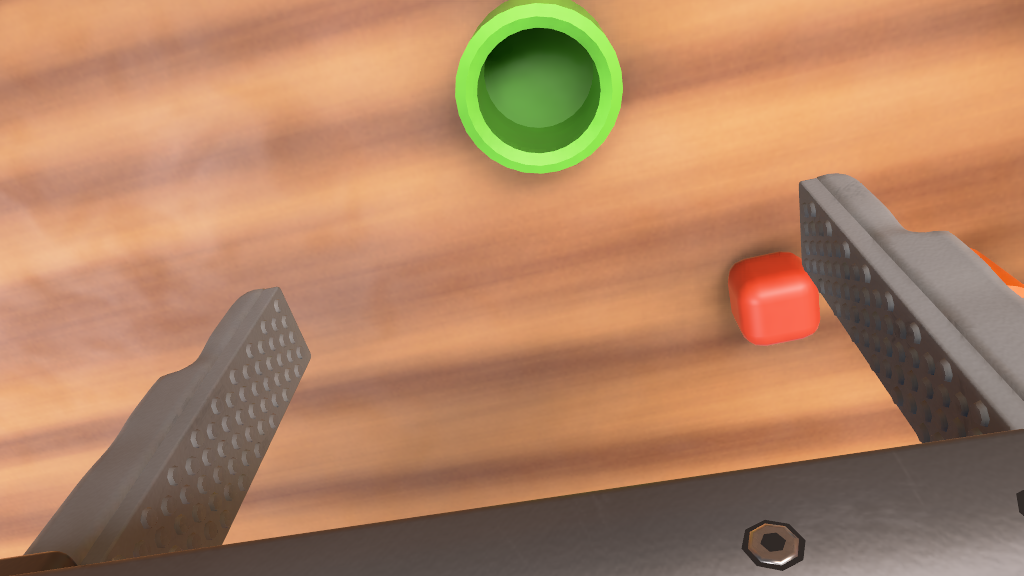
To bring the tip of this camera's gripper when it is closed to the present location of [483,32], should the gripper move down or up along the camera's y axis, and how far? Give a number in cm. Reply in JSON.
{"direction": "up", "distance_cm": 6.5}

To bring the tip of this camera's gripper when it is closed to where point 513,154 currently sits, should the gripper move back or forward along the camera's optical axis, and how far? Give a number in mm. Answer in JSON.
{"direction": "forward", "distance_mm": 48}

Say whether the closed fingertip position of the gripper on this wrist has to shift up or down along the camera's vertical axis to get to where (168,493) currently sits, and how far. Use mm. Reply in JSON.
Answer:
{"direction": "down", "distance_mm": 34}

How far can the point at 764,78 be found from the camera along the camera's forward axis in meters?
0.218

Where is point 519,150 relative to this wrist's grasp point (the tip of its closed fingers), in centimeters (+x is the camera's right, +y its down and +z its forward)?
(-0.3, -3.6, 4.8)

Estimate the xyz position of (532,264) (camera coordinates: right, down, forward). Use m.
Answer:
(0.007, -0.008, 0.250)

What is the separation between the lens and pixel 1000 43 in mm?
211

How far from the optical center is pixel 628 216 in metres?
0.241

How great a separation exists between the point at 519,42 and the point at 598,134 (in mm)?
43

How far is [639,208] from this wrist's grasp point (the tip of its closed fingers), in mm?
98

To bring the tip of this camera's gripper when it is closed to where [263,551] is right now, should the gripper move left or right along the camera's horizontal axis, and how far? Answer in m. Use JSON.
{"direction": "left", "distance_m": 0.029}

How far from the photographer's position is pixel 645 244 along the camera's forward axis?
245 mm

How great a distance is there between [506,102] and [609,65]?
0.045m

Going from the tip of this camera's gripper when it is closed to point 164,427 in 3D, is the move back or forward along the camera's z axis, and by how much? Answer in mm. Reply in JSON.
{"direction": "back", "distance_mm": 37}

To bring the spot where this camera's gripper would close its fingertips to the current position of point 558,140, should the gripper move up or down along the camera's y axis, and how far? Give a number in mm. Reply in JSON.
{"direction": "up", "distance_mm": 41}

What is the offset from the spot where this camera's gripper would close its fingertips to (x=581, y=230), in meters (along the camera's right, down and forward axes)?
(0.019, -0.017, 0.091)

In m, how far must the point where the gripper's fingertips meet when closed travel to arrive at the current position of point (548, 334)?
0.113

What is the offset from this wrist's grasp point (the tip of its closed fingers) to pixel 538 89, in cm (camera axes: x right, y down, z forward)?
(0.3, -5.9, 6.8)

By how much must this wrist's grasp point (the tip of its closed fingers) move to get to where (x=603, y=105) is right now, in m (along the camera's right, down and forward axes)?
(0.020, -0.047, 0.041)

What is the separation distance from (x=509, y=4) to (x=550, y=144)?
0.040 metres
